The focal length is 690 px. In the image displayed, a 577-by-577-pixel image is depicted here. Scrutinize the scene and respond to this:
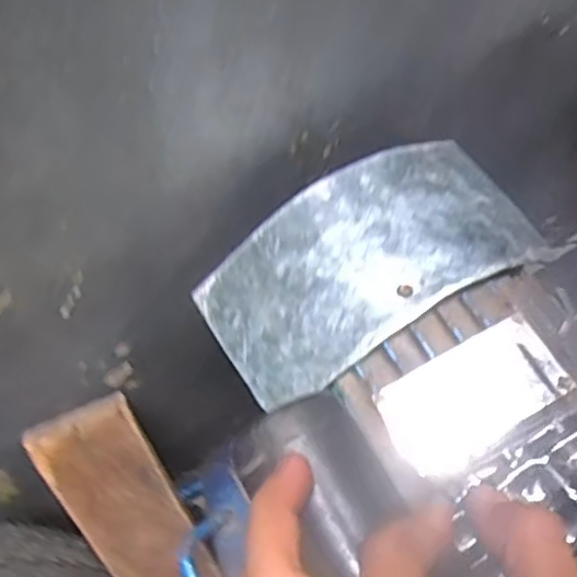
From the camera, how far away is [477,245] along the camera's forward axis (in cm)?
33.9

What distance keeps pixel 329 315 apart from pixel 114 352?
0.579 ft

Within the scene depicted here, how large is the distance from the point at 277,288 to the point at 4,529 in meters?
0.280

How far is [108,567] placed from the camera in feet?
1.778

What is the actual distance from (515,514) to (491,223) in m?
0.165

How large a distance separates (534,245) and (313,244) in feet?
0.377

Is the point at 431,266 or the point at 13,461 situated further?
the point at 13,461

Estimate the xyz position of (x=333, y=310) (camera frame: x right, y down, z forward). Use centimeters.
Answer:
(2.1, 1.0, 33.1)

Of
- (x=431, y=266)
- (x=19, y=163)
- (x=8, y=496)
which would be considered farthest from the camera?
(x=8, y=496)

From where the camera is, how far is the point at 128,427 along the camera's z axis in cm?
48.7

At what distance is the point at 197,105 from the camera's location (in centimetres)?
28.5

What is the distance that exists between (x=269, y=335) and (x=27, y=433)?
0.741 ft

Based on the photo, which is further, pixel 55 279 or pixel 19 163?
pixel 55 279

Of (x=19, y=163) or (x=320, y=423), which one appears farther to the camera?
(x=320, y=423)

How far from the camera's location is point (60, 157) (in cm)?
26.1

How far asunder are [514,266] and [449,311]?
0.127 ft

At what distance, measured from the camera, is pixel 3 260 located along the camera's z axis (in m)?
0.301

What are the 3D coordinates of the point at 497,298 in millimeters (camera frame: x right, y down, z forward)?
(101, 5, 335)

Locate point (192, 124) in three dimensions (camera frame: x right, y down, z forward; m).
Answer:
(-0.041, -0.070, 0.293)

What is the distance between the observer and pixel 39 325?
14.25 inches

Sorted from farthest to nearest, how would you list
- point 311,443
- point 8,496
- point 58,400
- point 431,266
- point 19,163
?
point 8,496 > point 58,400 > point 431,266 > point 311,443 > point 19,163

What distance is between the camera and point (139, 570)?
0.550 m

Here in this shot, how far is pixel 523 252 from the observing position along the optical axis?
0.349 metres
